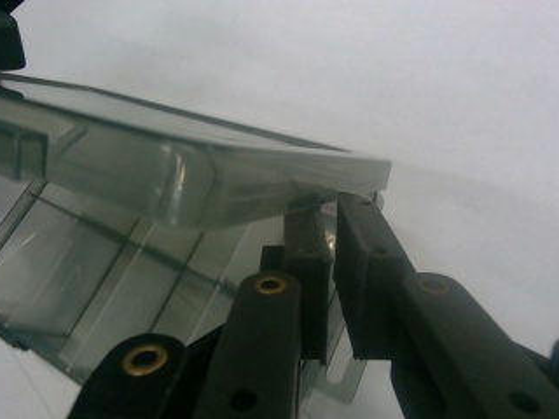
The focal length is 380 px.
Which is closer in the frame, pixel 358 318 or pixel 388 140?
pixel 358 318

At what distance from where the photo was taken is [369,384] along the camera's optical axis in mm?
172

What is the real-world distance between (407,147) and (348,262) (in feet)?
0.491

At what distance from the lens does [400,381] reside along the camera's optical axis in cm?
7.0

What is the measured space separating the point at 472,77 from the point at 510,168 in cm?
6.4

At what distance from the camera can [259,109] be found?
259 mm

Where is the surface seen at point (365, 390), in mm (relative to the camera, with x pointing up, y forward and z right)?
(-83, 172, 40)

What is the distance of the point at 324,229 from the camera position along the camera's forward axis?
3.59 inches

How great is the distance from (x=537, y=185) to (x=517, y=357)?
0.553 ft

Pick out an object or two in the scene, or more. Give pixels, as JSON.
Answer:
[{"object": "tray", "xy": [96, 288]}]

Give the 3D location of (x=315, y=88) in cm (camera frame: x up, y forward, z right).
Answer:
(8.1, 25.3, 2.4)

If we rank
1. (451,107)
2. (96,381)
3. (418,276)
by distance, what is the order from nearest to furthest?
(96,381), (418,276), (451,107)

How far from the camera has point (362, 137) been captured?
0.745 ft

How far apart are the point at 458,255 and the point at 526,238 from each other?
1.28 inches

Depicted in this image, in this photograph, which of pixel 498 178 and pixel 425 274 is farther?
pixel 498 178

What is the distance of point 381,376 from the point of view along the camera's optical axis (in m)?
0.172

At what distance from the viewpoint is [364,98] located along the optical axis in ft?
0.780

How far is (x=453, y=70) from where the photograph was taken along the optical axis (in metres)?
0.228
